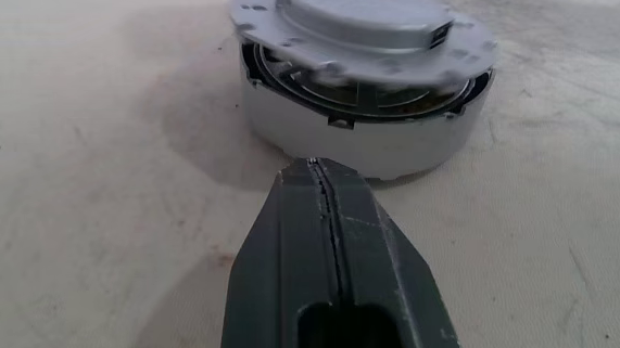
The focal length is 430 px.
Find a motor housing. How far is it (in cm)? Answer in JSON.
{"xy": [362, 136], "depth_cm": 11.1}
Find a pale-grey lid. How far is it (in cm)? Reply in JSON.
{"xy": [362, 16], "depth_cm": 11.2}
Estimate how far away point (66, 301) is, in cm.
9.3
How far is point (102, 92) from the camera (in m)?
0.150
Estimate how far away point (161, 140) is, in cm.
13.2
